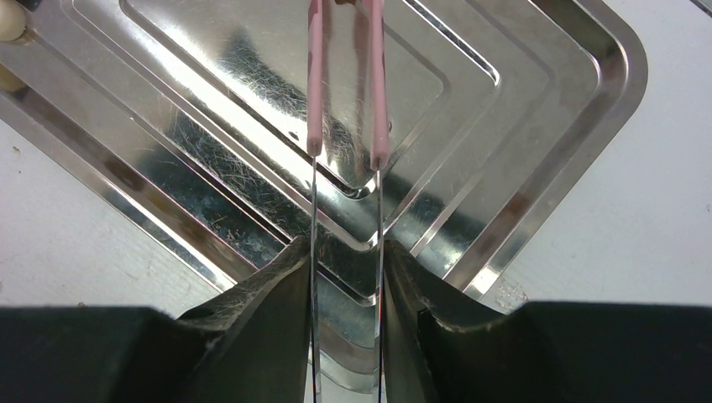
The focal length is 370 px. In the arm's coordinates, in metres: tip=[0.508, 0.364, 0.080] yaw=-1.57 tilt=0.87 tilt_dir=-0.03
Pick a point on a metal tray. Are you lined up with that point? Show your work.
Metal tray: pixel (159, 104)
Spot straight below the gripper: (343, 232)
Error right in the picture ≈ -0.104 m
Error up in the picture ≈ 0.072 m
Picture right, in the arm's axes = (cos(yaw), sin(yaw)) = (cos(-1.57), sin(-1.57)) = (0.001, -1.000)
Picture up, in the arm's axes = (-sin(yaw), cos(yaw)) = (1.000, 0.001)
Move = error right · picture right + error up · picture up = -0.104 · (0.001, -1.000) + 0.072 · (1.000, 0.001) = (0.072, 0.104) m
Target = tip + move = (0.508, 0.364) + (0.072, 0.104) = (0.580, 0.468) m
Length of the move = √(0.072² + 0.104²) = 0.126 m
Lined up (within 0.02 m)? 0.126 ≥ 0.02, so no
